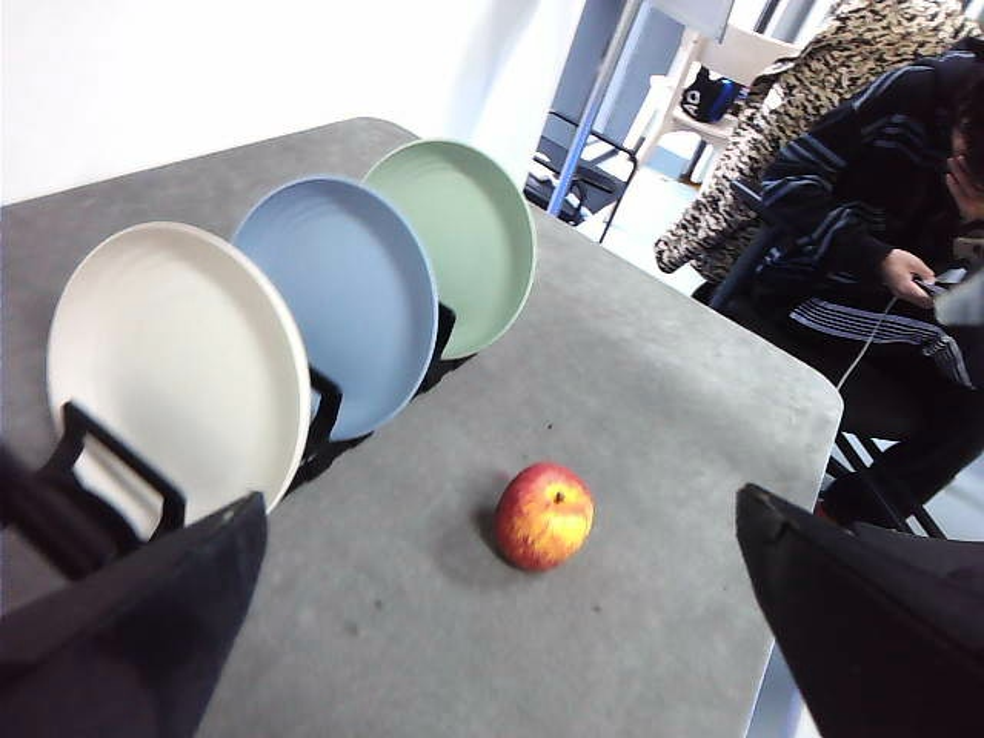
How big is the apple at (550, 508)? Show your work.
True size ≈ 8.2 cm
Edges: (504, 555), (580, 479)
Size in the image = √((580 - 504)² + (555 - 479)²) = 107 px
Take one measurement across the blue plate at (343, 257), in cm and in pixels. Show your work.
True size ≈ 19.2 cm
Edges: (297, 182), (405, 401)
Size in the image = √((405 - 297)² + (401 - 182)²) = 244 px
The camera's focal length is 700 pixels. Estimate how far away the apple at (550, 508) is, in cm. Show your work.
Distance = focal length × true size / size in the image = 700 × 8.2 / 107 = 53.6 cm
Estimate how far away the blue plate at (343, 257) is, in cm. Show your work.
Distance = focal length × true size / size in the image = 700 × 19.2 / 244 = 55.1 cm
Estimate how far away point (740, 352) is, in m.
0.879
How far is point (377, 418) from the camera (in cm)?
53.3
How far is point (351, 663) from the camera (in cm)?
44.5
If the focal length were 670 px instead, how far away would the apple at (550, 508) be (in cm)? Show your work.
Distance = focal length × true size / size in the image = 670 × 8.2 / 107 = 51.3 cm
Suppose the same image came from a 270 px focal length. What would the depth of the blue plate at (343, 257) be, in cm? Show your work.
Distance = focal length × true size / size in the image = 270 × 19.2 / 244 = 21.2 cm
